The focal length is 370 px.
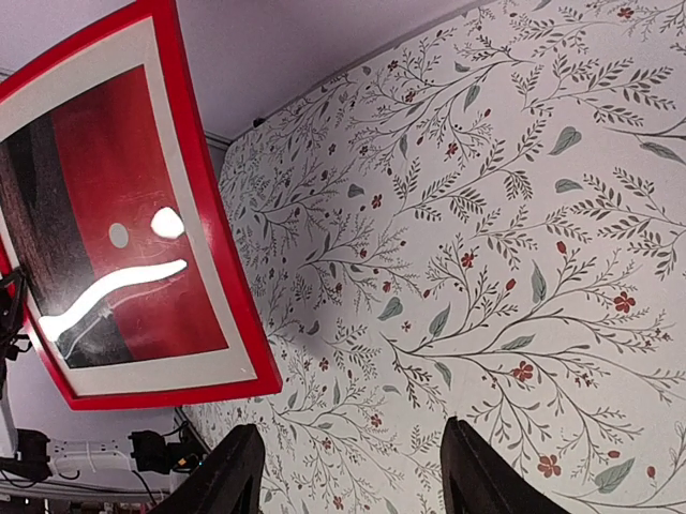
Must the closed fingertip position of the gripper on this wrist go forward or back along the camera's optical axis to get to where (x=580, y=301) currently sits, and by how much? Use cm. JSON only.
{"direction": "forward", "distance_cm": 12.6}

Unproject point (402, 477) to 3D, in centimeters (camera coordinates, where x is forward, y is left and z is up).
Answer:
(29.9, -5.4, -21.0)

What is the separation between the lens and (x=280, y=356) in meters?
0.50

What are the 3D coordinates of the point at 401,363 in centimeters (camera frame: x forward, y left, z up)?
(33.4, -5.4, -10.3)

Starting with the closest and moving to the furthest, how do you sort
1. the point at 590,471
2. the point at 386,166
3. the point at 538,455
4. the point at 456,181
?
the point at 590,471
the point at 538,455
the point at 456,181
the point at 386,166

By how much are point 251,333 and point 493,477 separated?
319 millimetres

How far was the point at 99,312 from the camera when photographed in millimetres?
351

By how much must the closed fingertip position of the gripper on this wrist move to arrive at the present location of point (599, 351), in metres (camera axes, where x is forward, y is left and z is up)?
(0.106, -0.171, -0.013)

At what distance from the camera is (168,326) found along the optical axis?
0.36 metres

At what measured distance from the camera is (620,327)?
0.19m

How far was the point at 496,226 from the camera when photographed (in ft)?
0.94

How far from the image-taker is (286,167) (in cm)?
60.4

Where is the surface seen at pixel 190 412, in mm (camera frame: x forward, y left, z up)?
(768, 371, -378)

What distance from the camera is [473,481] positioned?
7.0 cm

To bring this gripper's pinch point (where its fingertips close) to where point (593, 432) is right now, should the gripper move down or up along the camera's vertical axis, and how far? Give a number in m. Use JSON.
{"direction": "down", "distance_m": 0.067}

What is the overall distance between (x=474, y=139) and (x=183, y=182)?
275 mm

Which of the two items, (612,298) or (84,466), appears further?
(84,466)

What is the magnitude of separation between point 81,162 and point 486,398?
0.44 m

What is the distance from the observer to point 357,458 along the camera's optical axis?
0.35m

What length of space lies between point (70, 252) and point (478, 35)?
1.670 feet

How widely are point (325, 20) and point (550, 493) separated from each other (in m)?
0.58

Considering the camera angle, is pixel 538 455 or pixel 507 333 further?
pixel 507 333

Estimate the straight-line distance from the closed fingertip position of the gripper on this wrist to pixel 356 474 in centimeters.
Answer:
30.8

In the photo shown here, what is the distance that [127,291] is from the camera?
0.34 meters

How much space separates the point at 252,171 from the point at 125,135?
0.43 meters

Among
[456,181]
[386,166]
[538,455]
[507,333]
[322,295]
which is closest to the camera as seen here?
[538,455]

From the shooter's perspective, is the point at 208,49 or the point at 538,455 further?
the point at 208,49
